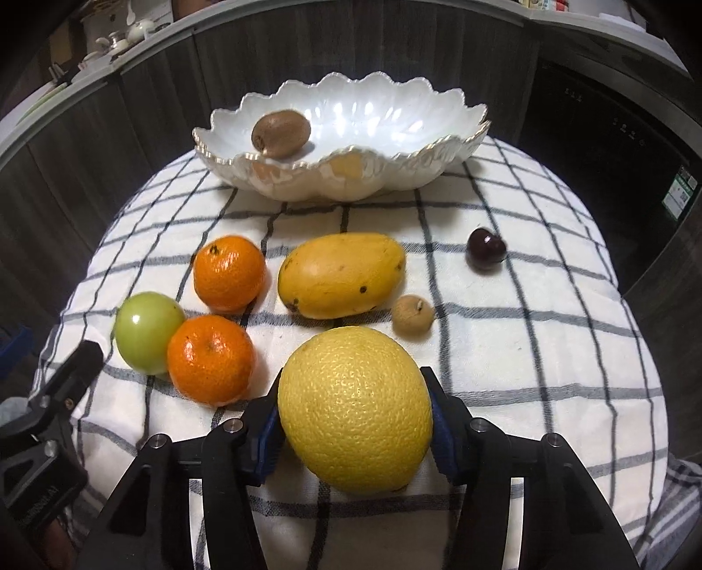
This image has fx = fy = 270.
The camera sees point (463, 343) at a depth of 14.3 cm.
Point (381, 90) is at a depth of 28.2 cm.
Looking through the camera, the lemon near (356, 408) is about 7.2 cm away.
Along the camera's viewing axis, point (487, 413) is 11.9 cm out.
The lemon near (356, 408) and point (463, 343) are 9.4 cm apart.
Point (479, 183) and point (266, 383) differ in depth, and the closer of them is point (266, 383).
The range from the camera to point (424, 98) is 25.9 cm.
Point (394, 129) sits 28.2 cm from the camera.
